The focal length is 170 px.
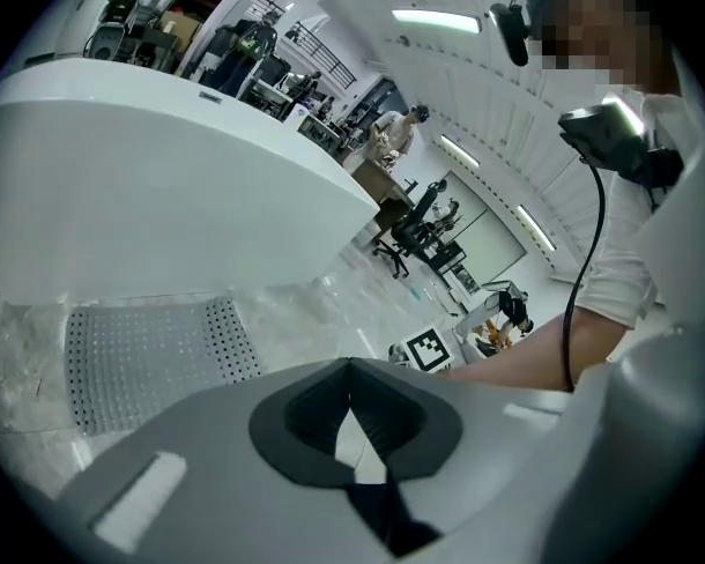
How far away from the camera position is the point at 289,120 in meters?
0.725

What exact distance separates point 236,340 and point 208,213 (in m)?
0.436

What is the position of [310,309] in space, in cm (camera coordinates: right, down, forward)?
(-22.2, 14.4, 90.1)

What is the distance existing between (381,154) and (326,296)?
1.636 meters

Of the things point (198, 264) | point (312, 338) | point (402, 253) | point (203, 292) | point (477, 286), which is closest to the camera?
point (198, 264)

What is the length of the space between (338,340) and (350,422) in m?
0.401

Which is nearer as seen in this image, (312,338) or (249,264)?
(249,264)

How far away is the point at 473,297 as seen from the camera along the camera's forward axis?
182.12 inches

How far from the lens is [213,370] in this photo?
1.426ft

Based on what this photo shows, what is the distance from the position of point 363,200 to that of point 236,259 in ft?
1.683

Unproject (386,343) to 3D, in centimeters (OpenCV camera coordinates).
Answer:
(23.6, 43.1, 116.6)

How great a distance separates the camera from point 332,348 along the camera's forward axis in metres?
0.840

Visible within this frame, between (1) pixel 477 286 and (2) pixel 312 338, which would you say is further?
(1) pixel 477 286

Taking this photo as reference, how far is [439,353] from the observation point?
224mm

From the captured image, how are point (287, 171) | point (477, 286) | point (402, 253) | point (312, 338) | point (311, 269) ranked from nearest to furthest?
point (287, 171)
point (312, 338)
point (311, 269)
point (402, 253)
point (477, 286)

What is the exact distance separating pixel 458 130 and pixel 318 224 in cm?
460.6

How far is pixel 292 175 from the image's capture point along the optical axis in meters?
0.384

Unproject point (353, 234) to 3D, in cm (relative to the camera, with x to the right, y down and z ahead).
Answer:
(0.3, -23.2, 82.0)

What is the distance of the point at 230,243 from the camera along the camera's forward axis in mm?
450

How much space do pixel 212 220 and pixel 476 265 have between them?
5.691m

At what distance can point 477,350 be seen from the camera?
6.845 feet

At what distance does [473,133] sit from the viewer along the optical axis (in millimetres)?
2522

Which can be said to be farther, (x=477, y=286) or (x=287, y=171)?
(x=477, y=286)
